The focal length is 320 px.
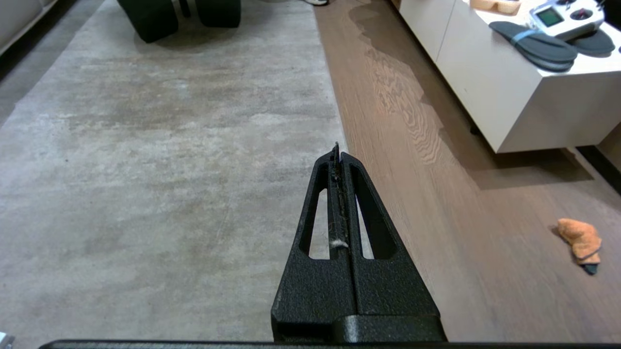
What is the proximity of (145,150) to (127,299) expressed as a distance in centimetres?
57.8

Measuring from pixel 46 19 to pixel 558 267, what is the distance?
2876mm

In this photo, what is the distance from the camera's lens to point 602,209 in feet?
3.378

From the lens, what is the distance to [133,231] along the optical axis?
97.6 cm

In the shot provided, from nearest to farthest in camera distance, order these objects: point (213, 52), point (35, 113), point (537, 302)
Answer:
point (537, 302) < point (35, 113) < point (213, 52)

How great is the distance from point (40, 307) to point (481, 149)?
150.5cm

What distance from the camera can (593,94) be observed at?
89.0 centimetres

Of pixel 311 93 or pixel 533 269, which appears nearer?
pixel 533 269

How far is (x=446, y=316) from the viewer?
81.6 cm

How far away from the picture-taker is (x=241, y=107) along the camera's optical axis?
1.362m

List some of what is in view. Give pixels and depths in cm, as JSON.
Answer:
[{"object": "cloth", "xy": [580, 237], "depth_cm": 90.6}]

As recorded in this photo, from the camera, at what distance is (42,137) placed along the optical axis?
1.247m

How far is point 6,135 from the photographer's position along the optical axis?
125.6 cm

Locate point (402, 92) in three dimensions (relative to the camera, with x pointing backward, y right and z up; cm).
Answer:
(-143.7, 42.5, 41.7)

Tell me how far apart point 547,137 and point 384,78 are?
741mm

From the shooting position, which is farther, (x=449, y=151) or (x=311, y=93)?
(x=311, y=93)

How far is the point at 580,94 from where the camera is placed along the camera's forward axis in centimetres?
88.7

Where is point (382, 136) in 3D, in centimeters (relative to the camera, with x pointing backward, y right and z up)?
(-124.9, 28.5, 18.5)
